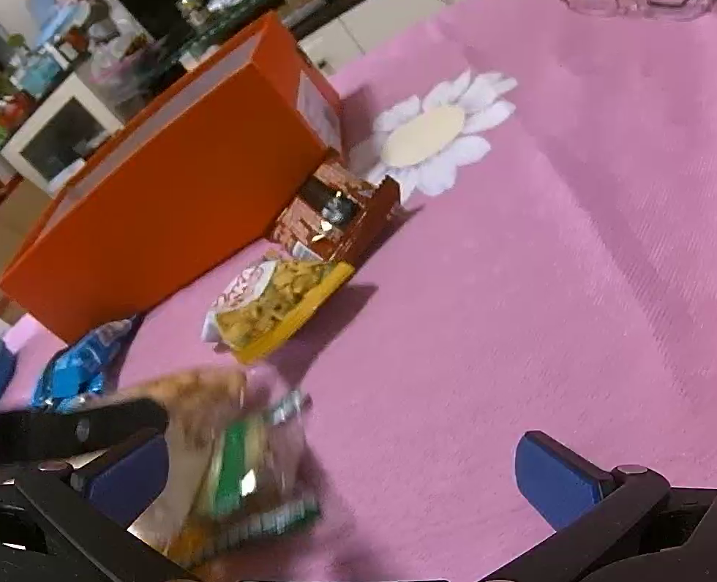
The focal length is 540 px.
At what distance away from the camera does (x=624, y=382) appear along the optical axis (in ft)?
0.51

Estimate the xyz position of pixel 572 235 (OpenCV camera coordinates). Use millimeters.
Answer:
(87, -23, 211)

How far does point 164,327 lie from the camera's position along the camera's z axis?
0.37 meters

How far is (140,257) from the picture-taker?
0.37 metres

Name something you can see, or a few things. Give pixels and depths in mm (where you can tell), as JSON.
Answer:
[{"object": "blurred green packet", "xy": [248, 486]}, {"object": "bag", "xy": [203, 396]}, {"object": "orange box", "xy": [189, 191], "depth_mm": 341}]

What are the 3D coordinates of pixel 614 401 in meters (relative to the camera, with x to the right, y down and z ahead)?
(0.080, 0.034, 0.154)

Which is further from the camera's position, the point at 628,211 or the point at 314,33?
the point at 314,33

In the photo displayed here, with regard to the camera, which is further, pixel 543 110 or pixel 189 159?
pixel 189 159

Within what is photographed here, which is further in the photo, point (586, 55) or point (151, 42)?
point (151, 42)

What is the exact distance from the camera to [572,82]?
0.936 feet

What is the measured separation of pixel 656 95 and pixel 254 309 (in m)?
0.23

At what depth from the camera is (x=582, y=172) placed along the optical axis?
232mm

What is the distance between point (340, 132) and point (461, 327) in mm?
258

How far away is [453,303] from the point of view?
0.23 m

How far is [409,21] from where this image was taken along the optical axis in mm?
1446

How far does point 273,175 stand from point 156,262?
0.11m

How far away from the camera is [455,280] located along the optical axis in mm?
234

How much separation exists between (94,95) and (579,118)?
70.69 inches
